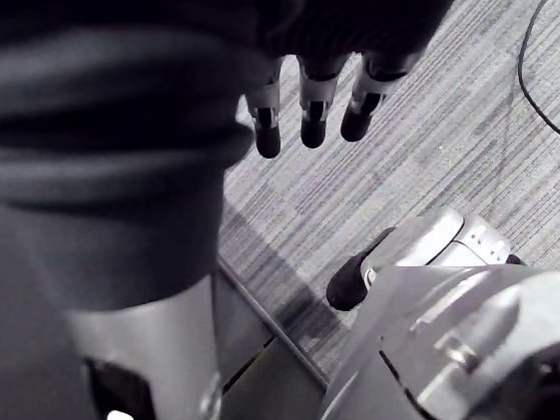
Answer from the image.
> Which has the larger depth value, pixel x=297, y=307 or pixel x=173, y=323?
pixel x=297, y=307
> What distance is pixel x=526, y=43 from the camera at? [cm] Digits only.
55.7
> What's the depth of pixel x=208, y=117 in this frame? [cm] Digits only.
5.5
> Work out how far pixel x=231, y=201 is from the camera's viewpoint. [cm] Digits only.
66.3
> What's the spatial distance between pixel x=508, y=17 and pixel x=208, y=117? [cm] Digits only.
75.2
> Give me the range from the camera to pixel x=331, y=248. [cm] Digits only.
60.9
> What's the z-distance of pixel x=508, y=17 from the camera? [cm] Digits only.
56.5
